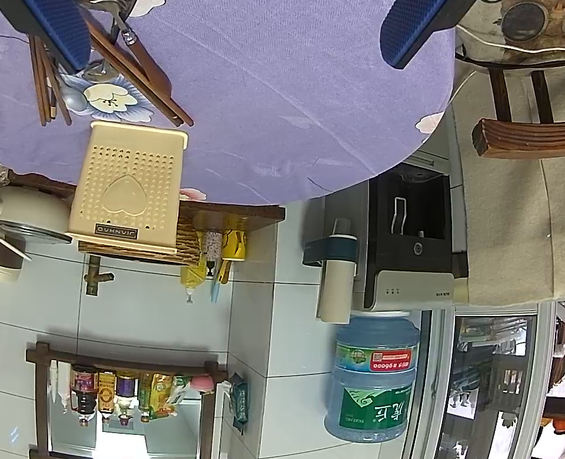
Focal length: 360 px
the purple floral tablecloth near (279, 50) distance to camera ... 27.5 cm
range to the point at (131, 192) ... 41.5 cm
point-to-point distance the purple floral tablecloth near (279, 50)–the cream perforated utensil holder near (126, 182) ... 25.7 cm
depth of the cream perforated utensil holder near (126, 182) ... 41.5 cm
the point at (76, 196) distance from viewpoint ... 39.5 cm
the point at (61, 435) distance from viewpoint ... 109.0 cm
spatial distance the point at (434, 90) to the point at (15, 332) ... 149.0 cm
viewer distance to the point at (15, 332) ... 107.1 cm
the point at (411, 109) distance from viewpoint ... 36.2 cm
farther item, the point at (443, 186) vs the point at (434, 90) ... the point at (443, 186)
